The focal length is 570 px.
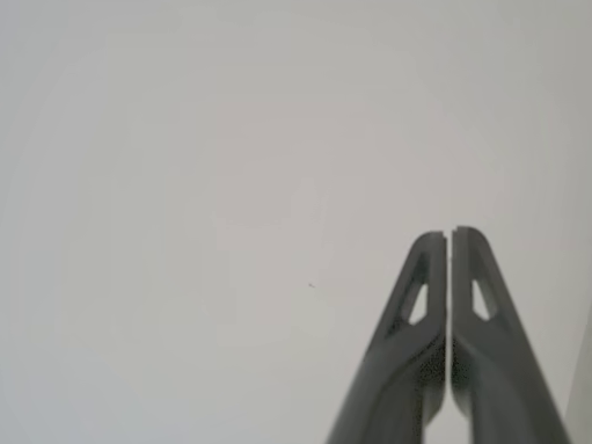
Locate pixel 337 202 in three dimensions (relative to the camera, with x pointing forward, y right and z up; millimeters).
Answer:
(600, 43, 20)

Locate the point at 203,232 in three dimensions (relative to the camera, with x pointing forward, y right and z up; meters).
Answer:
(0.643, -0.093, -0.009)

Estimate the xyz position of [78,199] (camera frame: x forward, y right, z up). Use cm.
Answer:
(64.4, -21.5, 2.6)

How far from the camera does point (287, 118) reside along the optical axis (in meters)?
0.564

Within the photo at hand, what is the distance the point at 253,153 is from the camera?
59.0cm

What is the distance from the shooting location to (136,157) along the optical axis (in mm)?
609

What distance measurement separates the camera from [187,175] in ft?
2.009

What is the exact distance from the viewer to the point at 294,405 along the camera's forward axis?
746mm

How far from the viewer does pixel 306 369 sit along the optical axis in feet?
2.351

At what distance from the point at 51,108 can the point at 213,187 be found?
0.165 meters

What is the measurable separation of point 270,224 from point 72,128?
0.688ft

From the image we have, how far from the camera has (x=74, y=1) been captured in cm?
53.6

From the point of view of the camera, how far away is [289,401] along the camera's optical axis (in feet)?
2.448

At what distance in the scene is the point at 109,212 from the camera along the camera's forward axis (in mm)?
646
